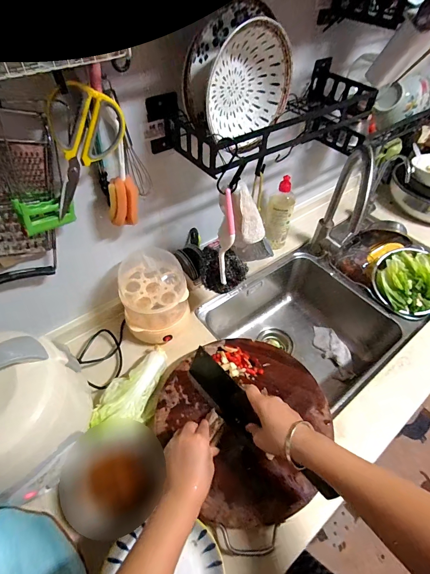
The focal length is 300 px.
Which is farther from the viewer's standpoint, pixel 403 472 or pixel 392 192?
pixel 403 472

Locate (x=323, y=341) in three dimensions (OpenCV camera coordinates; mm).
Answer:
(331, 167, 922)

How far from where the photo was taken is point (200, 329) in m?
0.711

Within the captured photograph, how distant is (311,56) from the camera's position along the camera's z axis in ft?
2.119

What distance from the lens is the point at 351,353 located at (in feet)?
2.967

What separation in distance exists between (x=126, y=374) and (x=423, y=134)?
4.148 feet

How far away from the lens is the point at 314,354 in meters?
0.920

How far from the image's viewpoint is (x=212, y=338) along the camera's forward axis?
71.4 centimetres

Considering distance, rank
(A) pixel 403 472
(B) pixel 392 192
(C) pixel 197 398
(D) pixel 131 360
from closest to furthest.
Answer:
(C) pixel 197 398 → (D) pixel 131 360 → (B) pixel 392 192 → (A) pixel 403 472

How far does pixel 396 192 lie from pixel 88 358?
1088 millimetres

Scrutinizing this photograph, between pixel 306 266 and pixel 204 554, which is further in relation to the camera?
pixel 306 266

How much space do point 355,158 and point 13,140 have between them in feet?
2.166

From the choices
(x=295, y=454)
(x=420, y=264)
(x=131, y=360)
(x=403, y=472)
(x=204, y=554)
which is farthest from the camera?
(x=403, y=472)

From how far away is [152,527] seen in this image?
35.7 cm

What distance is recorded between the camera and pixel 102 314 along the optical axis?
69.7 cm

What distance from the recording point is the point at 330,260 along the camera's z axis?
3.068 feet

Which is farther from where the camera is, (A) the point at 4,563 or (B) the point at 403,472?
(B) the point at 403,472

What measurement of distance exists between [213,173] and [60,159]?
0.772 ft

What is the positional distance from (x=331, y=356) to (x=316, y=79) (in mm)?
715

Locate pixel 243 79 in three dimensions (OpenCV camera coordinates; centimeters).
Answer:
(4.8, -34.3, 50.2)

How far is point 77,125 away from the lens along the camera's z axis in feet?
1.349

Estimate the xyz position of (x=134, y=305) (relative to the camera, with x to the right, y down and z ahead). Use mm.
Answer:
(-165, 39, 618)

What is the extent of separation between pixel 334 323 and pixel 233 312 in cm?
32.2
